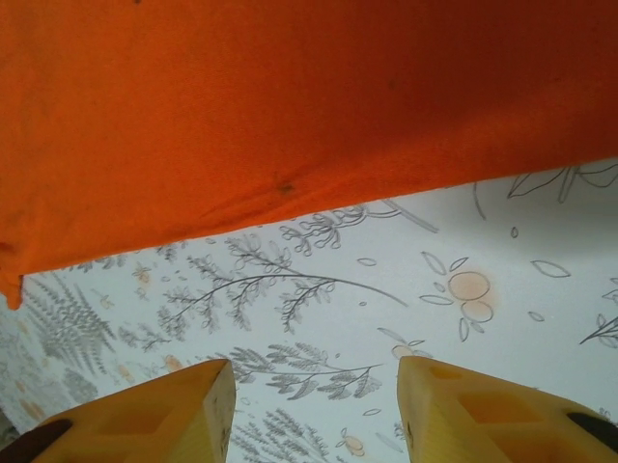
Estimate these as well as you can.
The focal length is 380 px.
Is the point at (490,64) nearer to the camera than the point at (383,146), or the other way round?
The point at (490,64).

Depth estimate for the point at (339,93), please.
I'd estimate 116 mm.

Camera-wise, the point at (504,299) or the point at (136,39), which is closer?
The point at (504,299), by the look of it.

